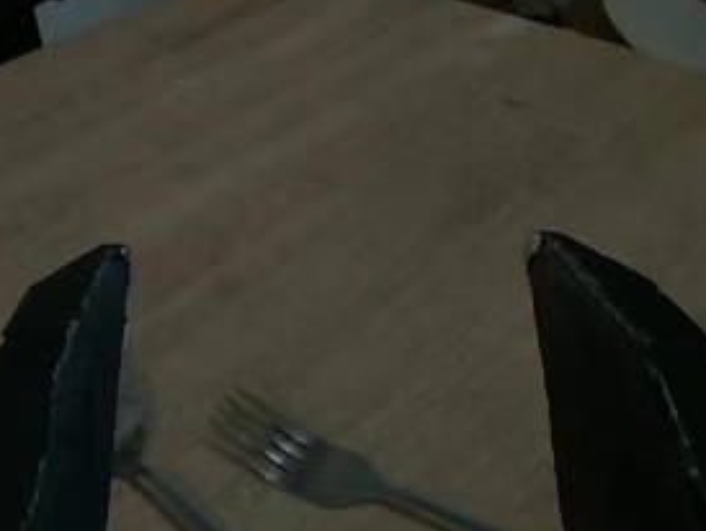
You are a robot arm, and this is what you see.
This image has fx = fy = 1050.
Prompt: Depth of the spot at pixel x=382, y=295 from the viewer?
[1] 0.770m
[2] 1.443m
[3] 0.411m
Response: [3] 0.411m

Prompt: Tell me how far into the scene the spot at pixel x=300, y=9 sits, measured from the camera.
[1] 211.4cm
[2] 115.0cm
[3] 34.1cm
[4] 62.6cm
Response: [4] 62.6cm

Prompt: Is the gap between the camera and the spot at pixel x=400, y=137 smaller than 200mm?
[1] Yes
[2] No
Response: [2] No

